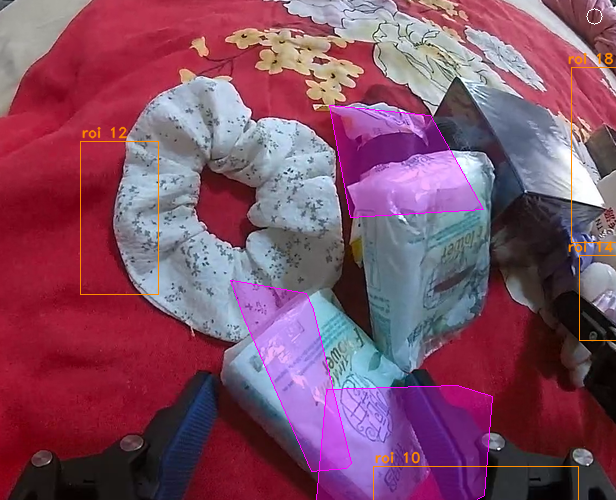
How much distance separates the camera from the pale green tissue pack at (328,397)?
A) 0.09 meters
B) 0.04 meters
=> A)
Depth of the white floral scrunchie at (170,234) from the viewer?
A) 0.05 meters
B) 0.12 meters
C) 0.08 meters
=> B)
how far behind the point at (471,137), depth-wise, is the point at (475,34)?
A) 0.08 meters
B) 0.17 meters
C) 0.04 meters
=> B)
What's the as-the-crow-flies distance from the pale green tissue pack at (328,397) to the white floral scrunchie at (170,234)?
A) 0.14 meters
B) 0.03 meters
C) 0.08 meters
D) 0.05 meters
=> C)
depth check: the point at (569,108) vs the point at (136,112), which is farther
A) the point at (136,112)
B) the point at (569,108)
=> B)
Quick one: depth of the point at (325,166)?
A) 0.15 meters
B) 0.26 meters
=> A)
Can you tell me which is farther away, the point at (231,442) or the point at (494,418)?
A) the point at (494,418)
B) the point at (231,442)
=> A)
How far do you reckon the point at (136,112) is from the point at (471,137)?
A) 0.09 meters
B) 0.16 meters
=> B)
